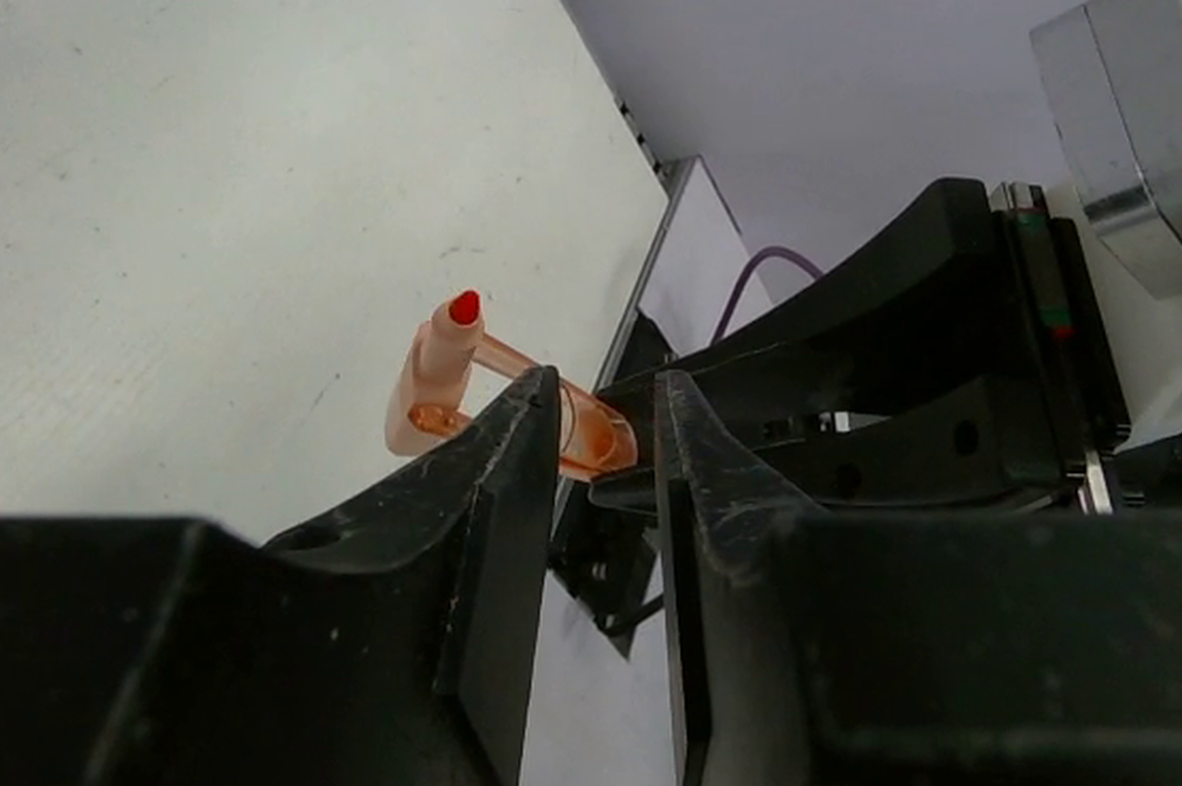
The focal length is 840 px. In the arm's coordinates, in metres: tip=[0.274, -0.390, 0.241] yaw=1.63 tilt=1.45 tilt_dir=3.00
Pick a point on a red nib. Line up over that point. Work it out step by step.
Red nib: at (460, 313)
Going straight down, the gripper lands at: (8, 509)
Gap right in the image: about 0.006 m
Gap up in the image: about 0.027 m
Image right, in the arm's axes = (cos(yaw), sin(yaw)) = (cos(1.63), sin(1.63)) = (-0.059, 0.998)
Image up, in the arm's axes = (-sin(yaw), cos(yaw)) = (-0.998, -0.059)
Move = gap right * image right + gap up * image up = 0.006 * (-0.059, 0.998) + 0.027 * (-0.998, -0.059) = (-0.027, 0.004) m
Goal = tip + move = (0.274, -0.390) + (-0.027, 0.004) = (0.247, -0.386) m
Distance to move = sqrt((-0.027)^2 + 0.004^2) = 0.027 m
Lined up before the move (within 0.02 m)? 0.027 >= 0.02, so no
